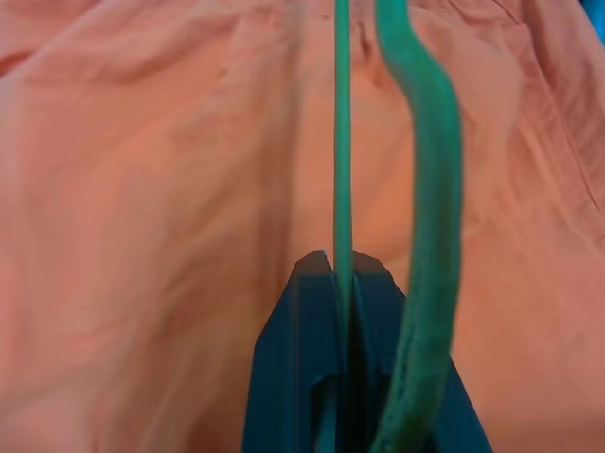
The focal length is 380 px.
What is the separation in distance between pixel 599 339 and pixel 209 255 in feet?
0.525

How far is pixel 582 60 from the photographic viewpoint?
184 mm

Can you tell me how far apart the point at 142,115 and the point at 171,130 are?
0.017 meters

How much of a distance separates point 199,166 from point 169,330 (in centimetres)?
7.0

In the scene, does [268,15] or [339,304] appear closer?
[339,304]

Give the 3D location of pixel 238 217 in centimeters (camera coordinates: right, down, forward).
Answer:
(-2.7, -0.4, 15.7)

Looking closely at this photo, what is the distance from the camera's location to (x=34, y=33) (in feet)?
0.606

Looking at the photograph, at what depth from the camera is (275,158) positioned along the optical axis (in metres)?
0.167

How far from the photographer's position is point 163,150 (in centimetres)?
16.8

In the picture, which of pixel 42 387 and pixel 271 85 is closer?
pixel 42 387

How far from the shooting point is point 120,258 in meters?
0.149

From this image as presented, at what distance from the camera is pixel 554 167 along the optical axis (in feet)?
0.584

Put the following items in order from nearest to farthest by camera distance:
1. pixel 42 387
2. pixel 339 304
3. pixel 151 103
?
pixel 339 304
pixel 42 387
pixel 151 103

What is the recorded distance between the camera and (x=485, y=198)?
161 mm

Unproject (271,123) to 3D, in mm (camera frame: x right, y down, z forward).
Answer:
(-14, -47, 172)

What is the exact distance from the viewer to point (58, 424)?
0.418ft

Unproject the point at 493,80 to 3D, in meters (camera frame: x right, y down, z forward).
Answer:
(0.090, -0.069, 0.174)

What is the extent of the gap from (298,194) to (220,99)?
0.200ft

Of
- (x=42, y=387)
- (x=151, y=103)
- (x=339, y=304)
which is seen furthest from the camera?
(x=151, y=103)

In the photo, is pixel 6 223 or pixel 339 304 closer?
pixel 339 304

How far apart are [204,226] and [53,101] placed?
0.324 ft

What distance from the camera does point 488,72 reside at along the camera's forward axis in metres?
0.175

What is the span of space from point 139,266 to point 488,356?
0.142 meters
